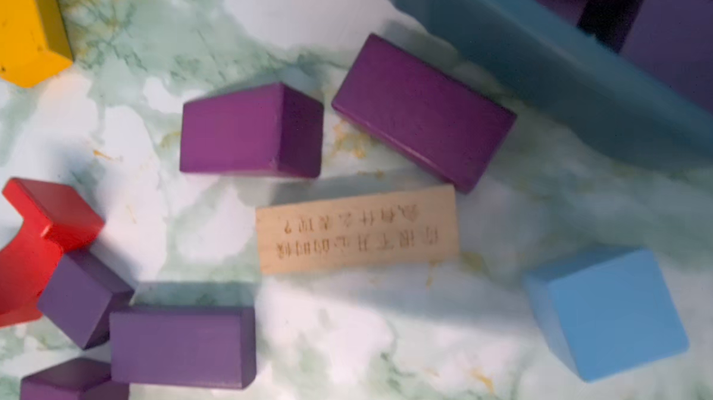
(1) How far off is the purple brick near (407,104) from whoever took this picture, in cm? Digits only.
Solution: 14.6
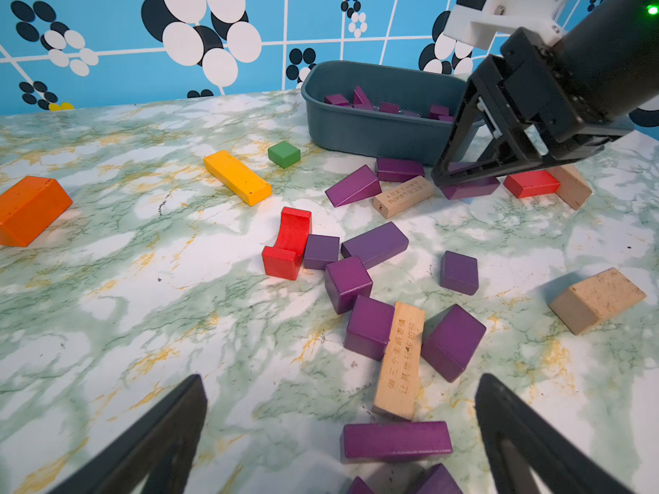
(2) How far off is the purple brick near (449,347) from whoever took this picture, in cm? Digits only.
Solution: 19.7
